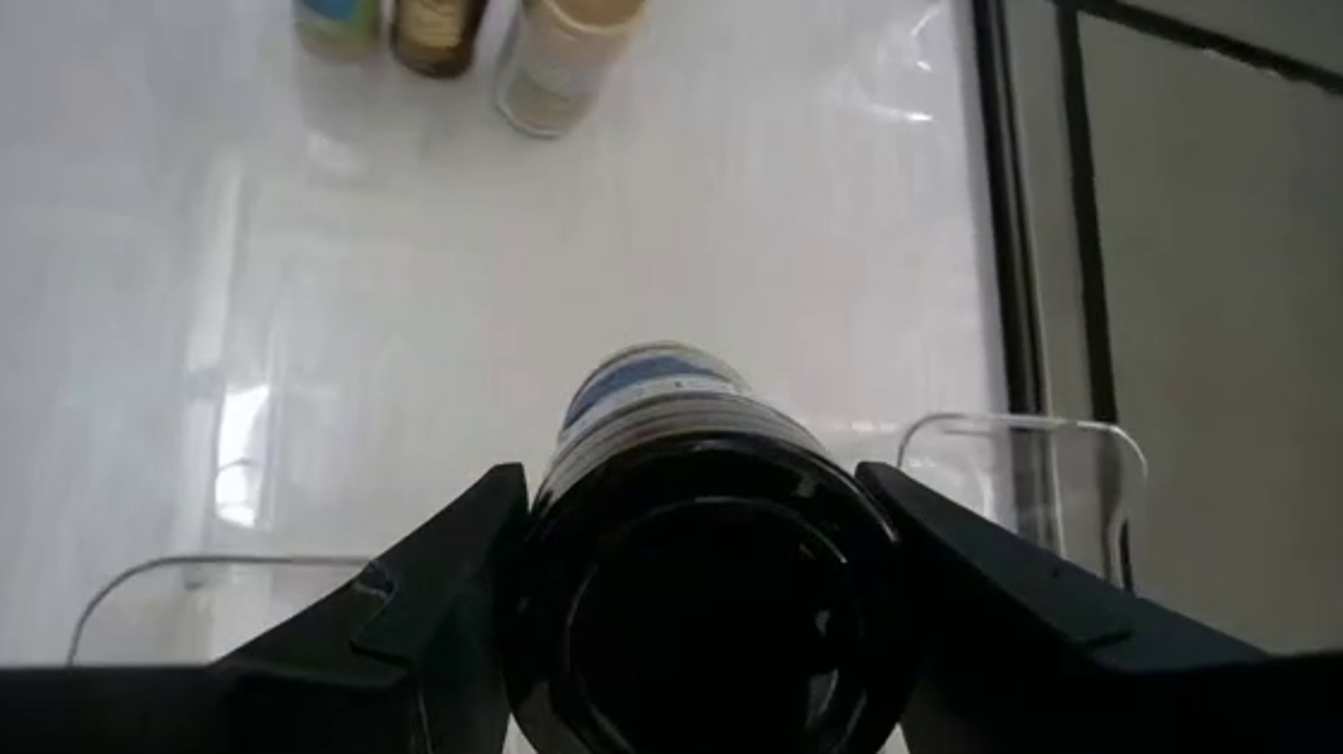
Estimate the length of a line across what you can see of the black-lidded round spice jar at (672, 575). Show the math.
Real size: about 3.8 cm
Endpoints: (515, 575), (889, 575)
Size in pixels = 889 - 515 = 374 px
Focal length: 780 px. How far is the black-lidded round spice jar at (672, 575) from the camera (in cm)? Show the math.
Distance = focal length * real size / size in pixels = 780 * 3.8 / 374 = 7.9 cm
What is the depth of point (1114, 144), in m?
1.881
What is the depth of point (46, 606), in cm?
34.5
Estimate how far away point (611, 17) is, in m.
0.360
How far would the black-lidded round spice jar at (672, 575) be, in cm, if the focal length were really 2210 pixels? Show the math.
Distance = focal length * real size / size in pixels = 2210 * 3.8 / 374 = 22.5 cm
